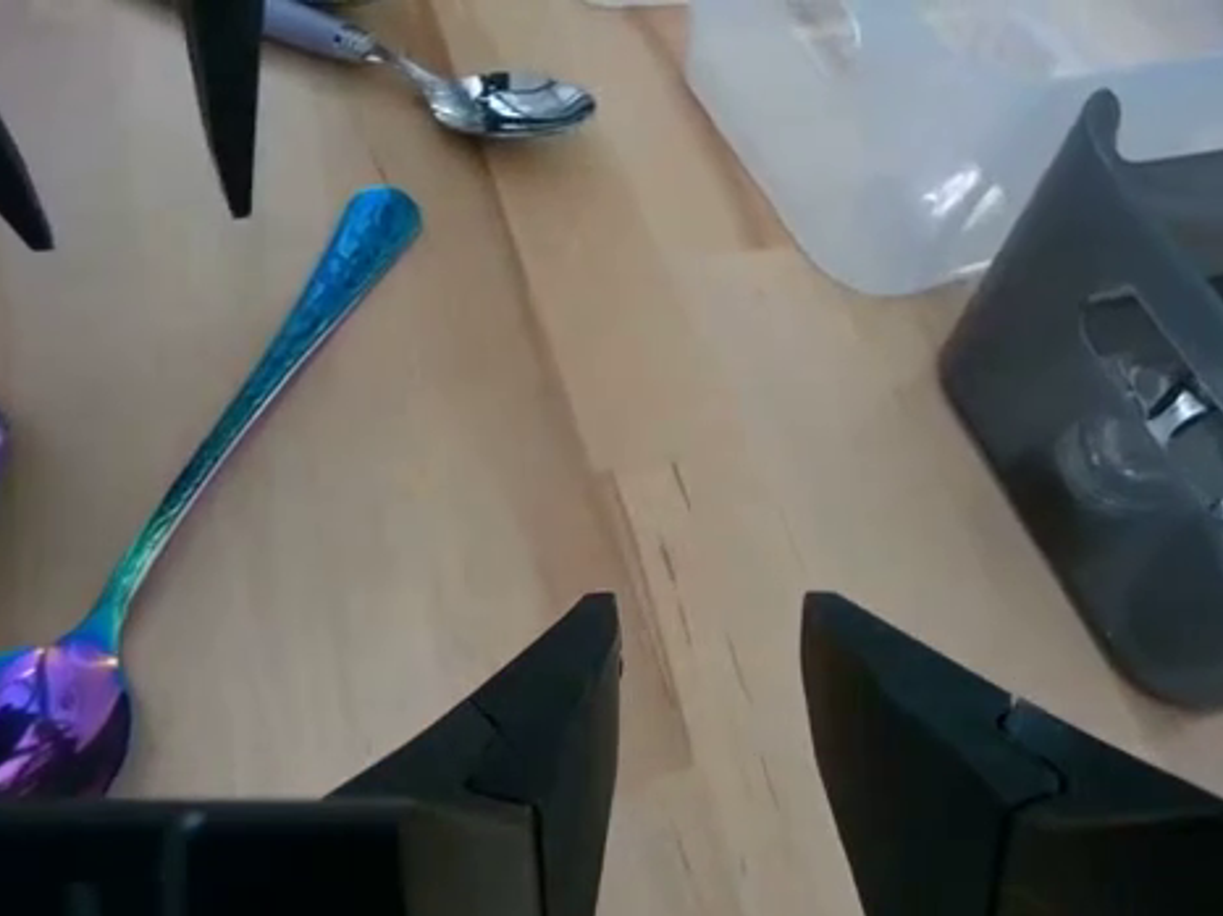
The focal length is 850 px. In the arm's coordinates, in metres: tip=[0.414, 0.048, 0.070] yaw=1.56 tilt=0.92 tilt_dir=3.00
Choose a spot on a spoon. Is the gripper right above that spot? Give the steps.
Spoon: at (9, 725)
Going straight down, the gripper lands at: (623, 766)
Gap right in the image: about -0.110 m
Gap up in the image: about -0.002 m
Image right, in the arm's axes = (cos(yaw), sin(yaw)) = (cos(1.56), sin(1.56)) = (0.011, 1.000)
Image up, in the arm's axes = (-sin(yaw), cos(yaw)) = (-1.000, 0.011)
Move = gap right * image right + gap up * image up = -0.110 * (0.011, 1.000) + (-0.002) * (-1.000, 0.011) = (0.001, -0.110) m
Target = tip + move = (0.414, 0.048) + (0.001, -0.110) = (0.415, -0.062) m
Length of the move = sqrt(0.001^2 + (-0.110)^2) = 0.110 m
Lined up (within 0.02 m)? 0.110 >= 0.02, so no
